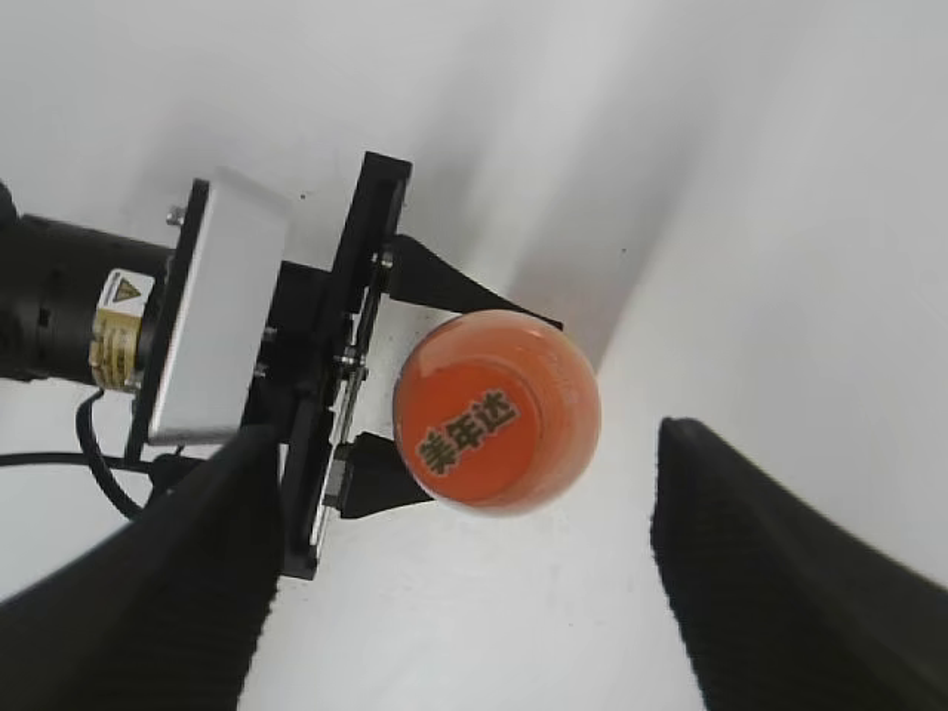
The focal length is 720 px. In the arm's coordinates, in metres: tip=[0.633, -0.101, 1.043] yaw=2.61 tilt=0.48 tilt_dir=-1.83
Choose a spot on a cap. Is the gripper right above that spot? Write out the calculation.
Cap: at (495, 412)
Where the gripper would land: (488, 453)
Gap right in the picture ~ 0.001 m
Gap up in the picture ~ 0.009 m
Picture right, in the arm's axes = (cos(yaw), sin(yaw)) = (cos(2.61), sin(2.61)) = (-0.862, 0.507)
Picture up, in the arm's axes = (-sin(yaw), cos(yaw)) = (-0.507, -0.862)
Move = gap right * picture right + gap up * picture up = 0.001 * (-0.862, 0.507) + 0.009 * (-0.507, -0.862) = (-0.005, -0.007) m
Target = tip + move = (0.633, -0.101) + (-0.005, -0.007) = (0.628, -0.108) m
Distance to move = sqrt((-0.005)**2 + (-0.007)**2) = 0.009 m
Lined up (within 0.02 m)? 0.009 < 0.02, so yes
